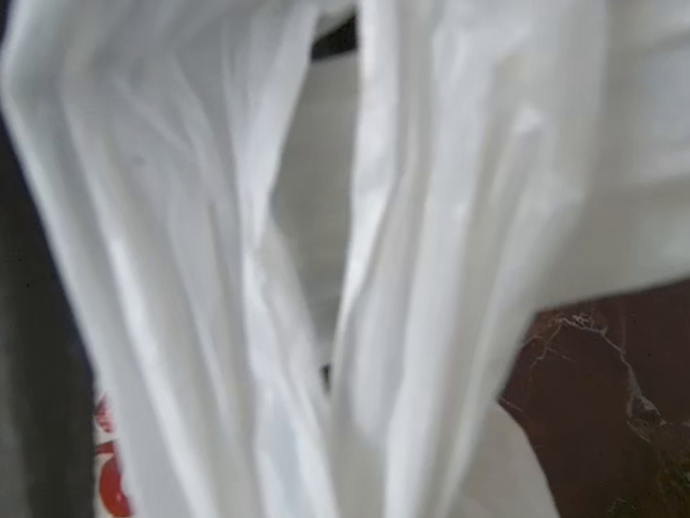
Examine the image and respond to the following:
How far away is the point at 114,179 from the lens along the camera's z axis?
56mm

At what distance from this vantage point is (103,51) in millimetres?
55

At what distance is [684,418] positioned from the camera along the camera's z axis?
395 millimetres

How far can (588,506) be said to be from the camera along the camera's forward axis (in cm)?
36.4

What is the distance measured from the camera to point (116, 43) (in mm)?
55

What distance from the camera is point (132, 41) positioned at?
56 millimetres
